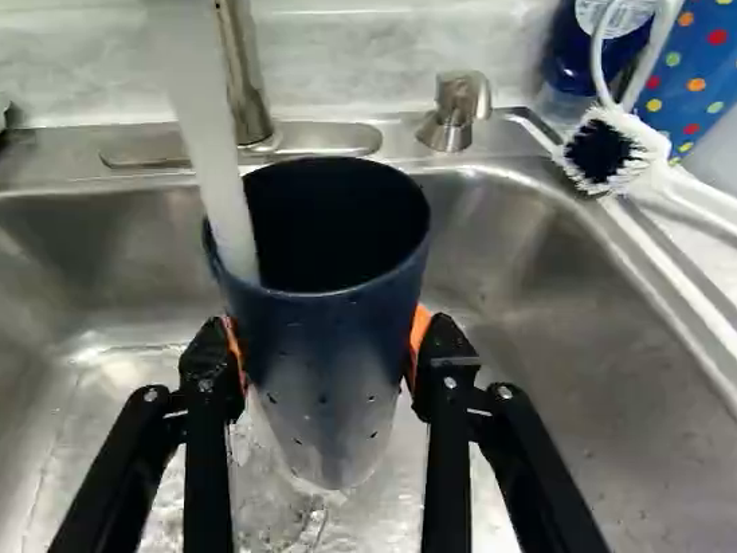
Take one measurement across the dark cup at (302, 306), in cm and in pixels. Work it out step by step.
Physical size ≈ 11.2 cm
Opposite edges: (276, 437), (332, 159)
Apparent size = √((332 − 276)² + (437 − 159)²) = 284 px
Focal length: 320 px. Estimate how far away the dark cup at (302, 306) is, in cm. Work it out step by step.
Depth = focal length × physical size / apparent size = 320 × 11.2 / 284 = 12.6 cm
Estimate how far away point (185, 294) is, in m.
0.363
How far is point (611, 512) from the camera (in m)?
0.220
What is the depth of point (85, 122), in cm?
33.8
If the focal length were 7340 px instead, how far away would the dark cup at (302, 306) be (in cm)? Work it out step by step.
Depth = focal length × physical size / apparent size = 7340 × 11.2 / 284 = 289.5 cm
